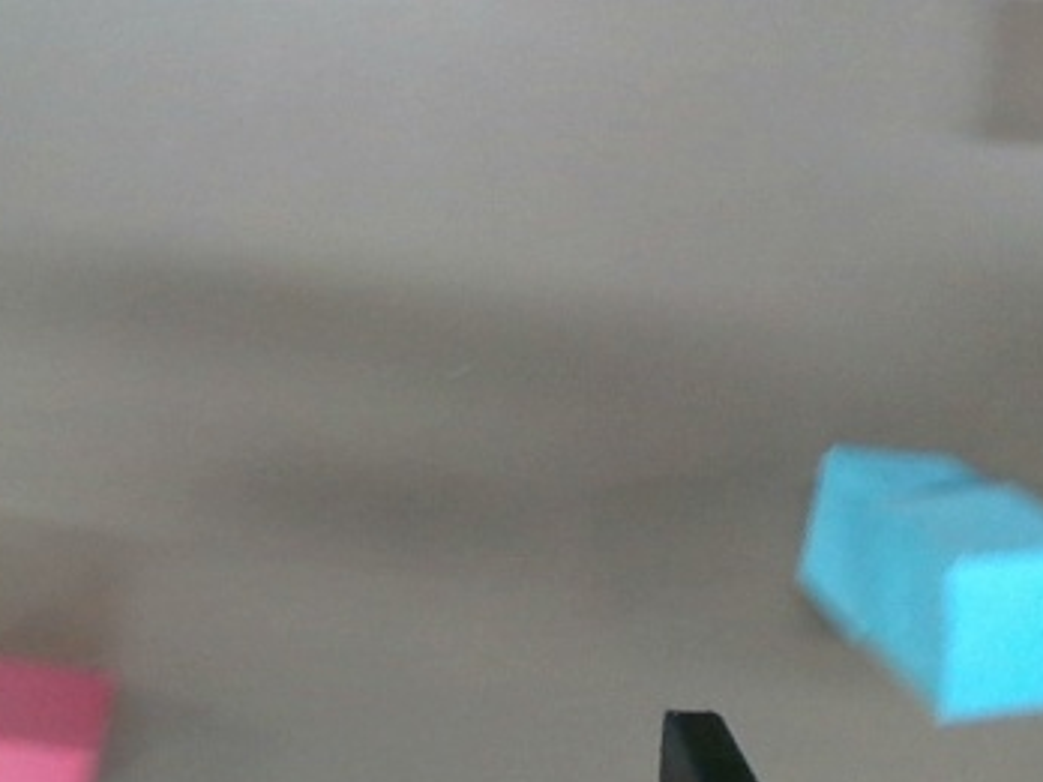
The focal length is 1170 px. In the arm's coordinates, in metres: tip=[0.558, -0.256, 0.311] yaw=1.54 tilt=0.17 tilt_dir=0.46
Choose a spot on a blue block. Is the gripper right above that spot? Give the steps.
Blue block: at (948, 570)
Where the gripper would land: (307, 267)
Offset right in the picture ≈ 0.223 m
Offset up in the picture ≈ -0.094 m
Picture right, in the arm's axes = (cos(yaw), sin(yaw)) = (cos(1.54), sin(1.54)) = (0.031, 1.000)
Picture up, in the arm's axes = (-sin(yaw), cos(yaw)) = (-1.000, 0.031)
Move = offset right · picture right + offset up · picture up = 0.223 · (0.031, 1.000) + (-0.094) · (-1.000, 0.031) = (0.101, 0.220) m
New position = tip + move = (0.558, -0.256) + (0.101, 0.220) = (0.659, -0.036) m
Distance to move = √(0.101² + 0.220²) = 0.242 m
Lined up (within 0.02 m)? 0.242 ≥ 0.02, so no
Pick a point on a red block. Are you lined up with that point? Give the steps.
Red block: at (37, 711)
Where the gripper would land: (307, 267)
Offset right in the picture ≈ -0.115 m
Offset up in the picture ≈ -0.172 m
Picture right, in the arm's axes = (cos(yaw), sin(yaw)) = (cos(1.54), sin(1.54)) = (0.031, 1.000)
Picture up, in the arm's axes = (-sin(yaw), cos(yaw)) = (-1.000, 0.031)
Move = offset right · picture right + offset up · picture up = -0.115 · (0.031, 1.000) + (-0.172) · (-1.000, 0.031) = (0.168, -0.120) m
New position = tip + move = (0.558, -0.256) + (0.168, -0.120) = (0.726, -0.376) m
Distance to move = √(0.168² + (-0.120)²) = 0.206 m
Lined up (within 0.02 m)? 0.206 ≥ 0.02, so no
